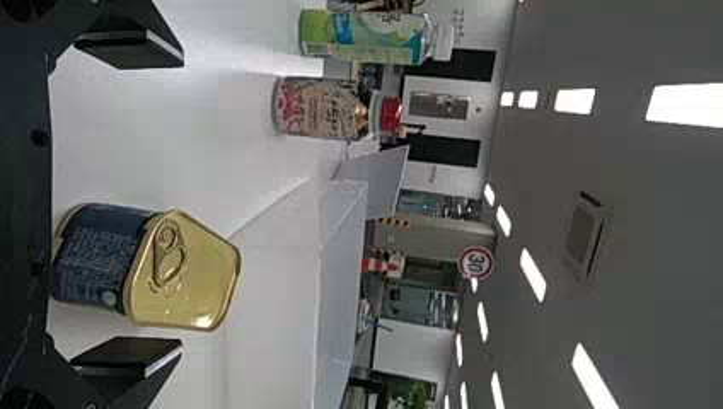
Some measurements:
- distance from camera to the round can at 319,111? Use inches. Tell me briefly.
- The camera sees the round can at 319,111 at a depth of 15.2 inches.
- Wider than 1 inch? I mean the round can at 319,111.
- yes
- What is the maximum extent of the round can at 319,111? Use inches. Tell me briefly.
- From one end to the other, the round can at 319,111 is roughly 3.9 inches.
